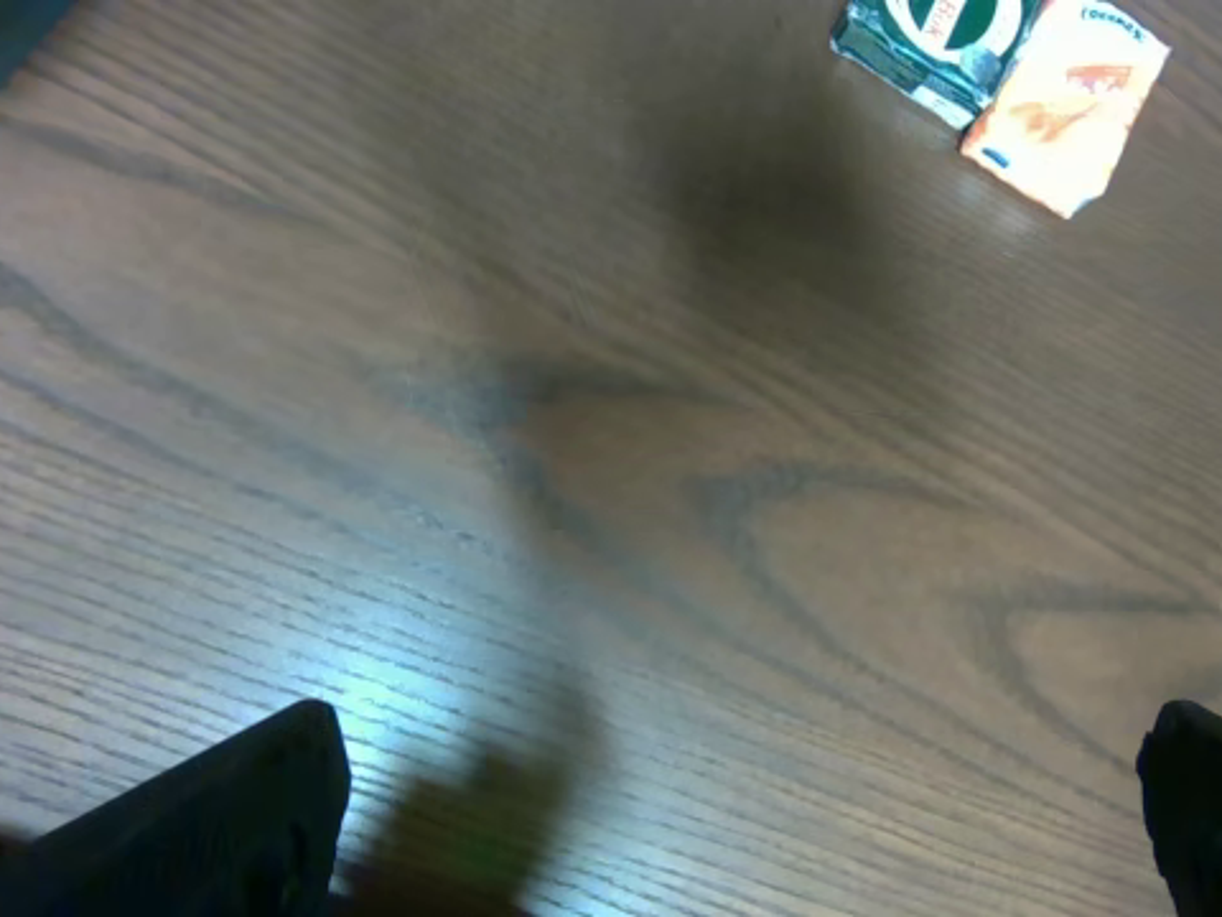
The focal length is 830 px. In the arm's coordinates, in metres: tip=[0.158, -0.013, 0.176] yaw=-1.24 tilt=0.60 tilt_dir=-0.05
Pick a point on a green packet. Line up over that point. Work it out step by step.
Green packet: at (930, 42)
Where the gripper would land: (593, 612)
Offset right in the picture ≈ 0.109 m
Offset up in the picture ≈ 0.200 m
Picture right, in the arm's axes = (cos(yaw), sin(yaw)) = (cos(-1.24), sin(-1.24)) = (0.325, -0.946)
Picture up, in the arm's axes = (-sin(yaw), cos(yaw)) = (0.946, 0.325)
Move = offset right × picture right + offset up × picture up = 0.109 × (0.325, -0.946) + 0.200 × (0.946, 0.325) = (0.225, -0.038) m
Target = tip + move = (0.158, -0.013) + (0.225, -0.038) = (0.383, -0.051) m
Distance to move = √(0.225² + (-0.038)²) = 0.228 m
Lined up to begin with (within 0.02 m)? 0.228 ≥ 0.02, so no
